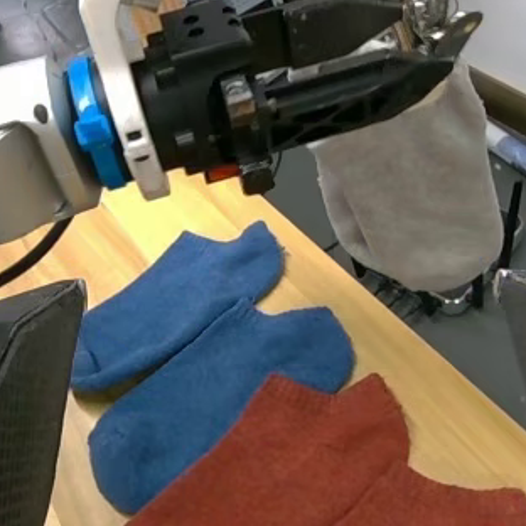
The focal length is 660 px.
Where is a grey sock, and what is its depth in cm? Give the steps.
Position in the image: (413, 186)
Edge pixels: (333, 226), (489, 162)
Span in the image = √((489 - 333)² + (226 - 162)²) = 169 px
Actual span ≈ 9.4 cm
Depth = focal length × actual span / span in the image = 660 × 9.4 / 169 = 36.7 cm
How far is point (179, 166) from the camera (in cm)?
24.6
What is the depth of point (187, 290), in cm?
47.0
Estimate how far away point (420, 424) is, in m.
0.363
